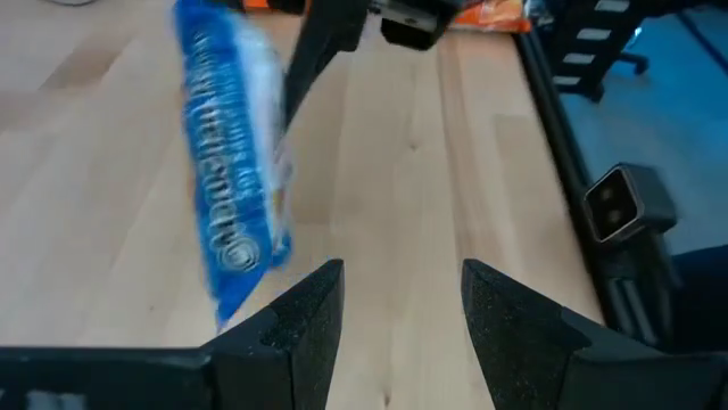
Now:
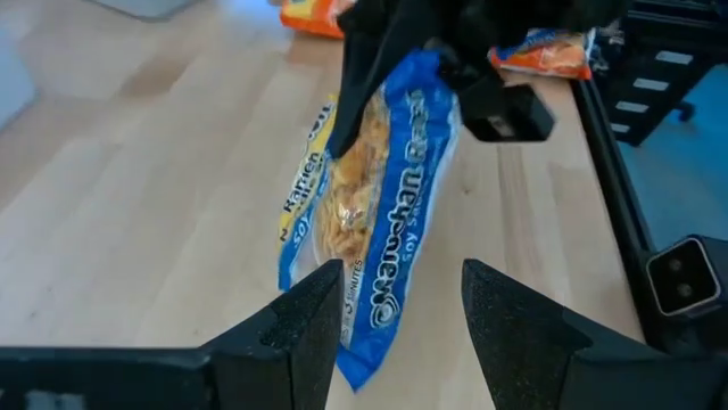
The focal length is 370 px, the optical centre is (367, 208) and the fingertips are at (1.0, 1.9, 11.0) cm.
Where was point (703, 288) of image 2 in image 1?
[629, 211]
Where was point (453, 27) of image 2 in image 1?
out of view
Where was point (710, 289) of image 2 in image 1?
[634, 211]
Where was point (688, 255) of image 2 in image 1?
[616, 183]
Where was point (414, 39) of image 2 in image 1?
out of view
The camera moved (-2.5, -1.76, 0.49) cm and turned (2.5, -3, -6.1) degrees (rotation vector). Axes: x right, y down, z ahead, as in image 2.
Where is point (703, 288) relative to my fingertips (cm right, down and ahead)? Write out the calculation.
Match in image 1: (629, 211)
Lens distortion: small
Without the rotation = (629, 211) rotated by (-2.5, 3, 6.1) degrees = (657, 258)
Parallax in x = 657 - 703 = -46 px
Pixels from centre = 657 - 367 = 290 px
Depth = (focal length * move right - pixels from centre * move ahead) / parallax = (370 * (-2.5) - 290 * 0.49) / (-46) = (-925 - 142.1) / (-46) = -1067.1 / (-46) = 23.2 cm
Right of the camera ~ 21.4 cm
Down from the camera ~ 5.1 cm
Offset = (right, down, depth) - fingertips = (21.4, 5.1, 23.2) - (1.0, 1.9, 11.0) = (20.4, 3.2, 12.2) cm
Between the fingers? no
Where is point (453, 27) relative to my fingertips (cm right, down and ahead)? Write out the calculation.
Match in image 1: out of view, so can't triangulate
Depth ~ 19.8 cm
Right of the camera = (x - centre x) * depth / focal length = (453 - 367) * 19.8 / 370 = 4.6 cm
Down from the camera = (y - centre y) * depth / focal length = (27 - 208) * 19.8 / 370 = -9.7 cm
Offset = (right, down, depth) - fingertips = (4.6, -9.7, 19.8) - (1.0, 1.9, 11.0) = (3.6, -11.6, 8.8) cm
Between the fingers? no
